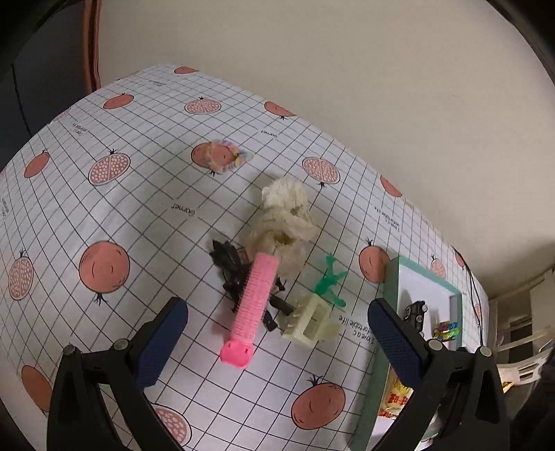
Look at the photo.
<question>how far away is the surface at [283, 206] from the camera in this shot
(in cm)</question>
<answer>I'd estimate 23.5 centimetres.</answer>
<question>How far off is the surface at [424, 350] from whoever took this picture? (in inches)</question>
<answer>The camera is 2.4 inches from the surface at [424, 350].</answer>
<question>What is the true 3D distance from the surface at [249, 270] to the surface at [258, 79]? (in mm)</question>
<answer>It's about 440 millimetres.</answer>
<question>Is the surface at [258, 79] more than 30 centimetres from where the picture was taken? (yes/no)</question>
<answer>Yes</answer>
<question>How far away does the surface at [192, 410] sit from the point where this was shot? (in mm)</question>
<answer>That's 148 millimetres.</answer>
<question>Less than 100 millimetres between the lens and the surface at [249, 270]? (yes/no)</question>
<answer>No</answer>
